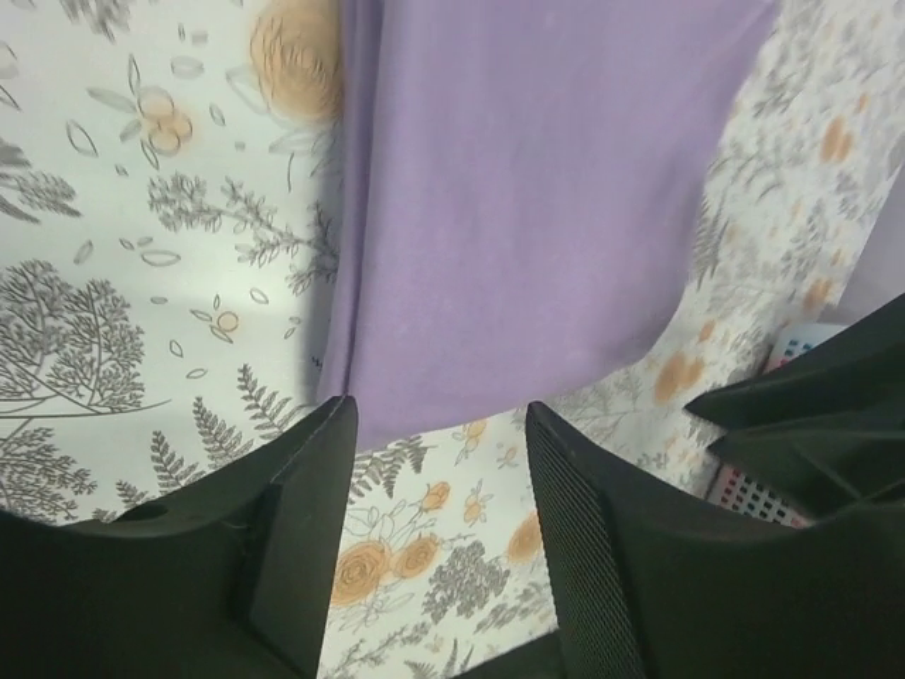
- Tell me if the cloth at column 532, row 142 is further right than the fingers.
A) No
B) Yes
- B
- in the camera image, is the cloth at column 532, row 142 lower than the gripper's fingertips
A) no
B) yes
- A
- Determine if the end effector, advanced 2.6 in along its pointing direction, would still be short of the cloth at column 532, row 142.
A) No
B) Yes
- B
